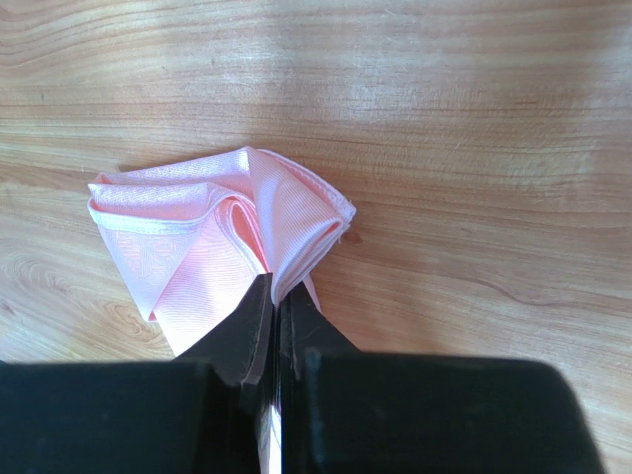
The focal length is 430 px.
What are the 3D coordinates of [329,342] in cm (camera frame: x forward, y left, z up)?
(8.8, -0.3, -2.1)

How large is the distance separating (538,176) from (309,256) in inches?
2.66

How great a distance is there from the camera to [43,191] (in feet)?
0.78

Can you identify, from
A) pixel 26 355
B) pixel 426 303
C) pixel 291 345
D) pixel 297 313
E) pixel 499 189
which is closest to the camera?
pixel 291 345

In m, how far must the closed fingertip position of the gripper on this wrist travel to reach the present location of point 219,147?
0.06

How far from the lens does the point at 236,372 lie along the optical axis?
2.75 inches

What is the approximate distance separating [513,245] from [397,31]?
7.1cm

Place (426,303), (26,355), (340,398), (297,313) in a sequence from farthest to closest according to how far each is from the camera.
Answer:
(26,355)
(426,303)
(297,313)
(340,398)

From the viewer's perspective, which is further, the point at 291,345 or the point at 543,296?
the point at 543,296

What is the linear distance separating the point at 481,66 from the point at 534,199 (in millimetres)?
40

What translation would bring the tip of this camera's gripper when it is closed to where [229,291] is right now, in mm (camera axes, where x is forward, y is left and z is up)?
(48, 26, -9)

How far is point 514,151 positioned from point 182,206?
127 millimetres

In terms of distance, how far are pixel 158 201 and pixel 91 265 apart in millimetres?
109

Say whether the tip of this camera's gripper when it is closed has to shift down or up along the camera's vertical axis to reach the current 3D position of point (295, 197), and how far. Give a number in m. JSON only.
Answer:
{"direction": "up", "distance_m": 0.029}

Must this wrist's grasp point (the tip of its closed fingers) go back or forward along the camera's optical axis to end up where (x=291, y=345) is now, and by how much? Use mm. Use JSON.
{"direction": "back", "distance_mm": 64}

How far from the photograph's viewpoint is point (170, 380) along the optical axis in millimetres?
32

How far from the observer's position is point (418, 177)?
0.14 m

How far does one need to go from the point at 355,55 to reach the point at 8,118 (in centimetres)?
20.1

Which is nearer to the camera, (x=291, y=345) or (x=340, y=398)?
(x=340, y=398)

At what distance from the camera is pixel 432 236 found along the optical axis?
144 millimetres

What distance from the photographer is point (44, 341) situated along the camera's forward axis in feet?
1.21

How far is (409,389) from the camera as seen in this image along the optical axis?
0.108 feet

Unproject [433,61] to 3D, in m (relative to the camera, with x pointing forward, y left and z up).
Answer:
(0.117, -0.031, 0.047)

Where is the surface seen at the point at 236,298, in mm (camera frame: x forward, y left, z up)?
(197, 38, -29)

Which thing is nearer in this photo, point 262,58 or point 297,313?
point 297,313

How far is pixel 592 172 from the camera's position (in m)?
0.12

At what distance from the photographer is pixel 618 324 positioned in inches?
5.22
